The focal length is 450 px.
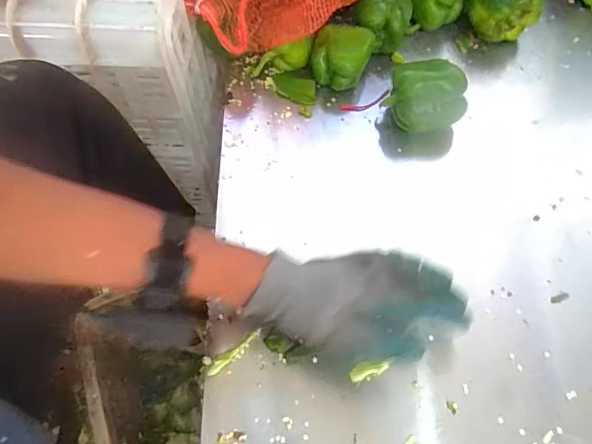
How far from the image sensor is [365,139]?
1.865ft

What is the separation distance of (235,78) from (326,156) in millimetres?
176

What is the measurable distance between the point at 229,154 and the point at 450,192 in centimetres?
26.8

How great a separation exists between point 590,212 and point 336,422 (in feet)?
1.210

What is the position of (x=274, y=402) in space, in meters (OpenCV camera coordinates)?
(-0.019, 0.162, 0.401)

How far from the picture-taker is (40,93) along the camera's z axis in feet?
1.692

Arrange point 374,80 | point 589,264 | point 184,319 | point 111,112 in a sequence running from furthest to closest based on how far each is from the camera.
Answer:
point 184,319 → point 374,80 → point 111,112 → point 589,264

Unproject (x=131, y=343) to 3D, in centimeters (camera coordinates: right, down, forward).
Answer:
(-25.4, 18.7, 69.0)

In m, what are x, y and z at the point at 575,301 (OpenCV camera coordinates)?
(0.283, 0.081, 0.449)

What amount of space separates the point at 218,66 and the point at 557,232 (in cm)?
54.8

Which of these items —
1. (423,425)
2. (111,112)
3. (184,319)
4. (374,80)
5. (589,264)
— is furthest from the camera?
(184,319)

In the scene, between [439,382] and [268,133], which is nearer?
[439,382]

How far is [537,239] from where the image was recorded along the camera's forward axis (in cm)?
48.5

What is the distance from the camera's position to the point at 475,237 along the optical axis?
48.9 cm

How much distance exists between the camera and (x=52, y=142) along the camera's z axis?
56.9 cm

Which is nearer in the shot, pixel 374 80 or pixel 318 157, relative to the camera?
pixel 318 157

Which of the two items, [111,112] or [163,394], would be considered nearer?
[111,112]

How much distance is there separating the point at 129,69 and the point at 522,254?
48.7cm

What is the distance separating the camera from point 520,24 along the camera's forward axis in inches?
24.39

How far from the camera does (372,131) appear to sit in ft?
1.886

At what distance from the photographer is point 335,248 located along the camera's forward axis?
1.561 feet

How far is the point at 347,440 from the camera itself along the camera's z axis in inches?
15.13

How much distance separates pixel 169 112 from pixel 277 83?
0.487 feet
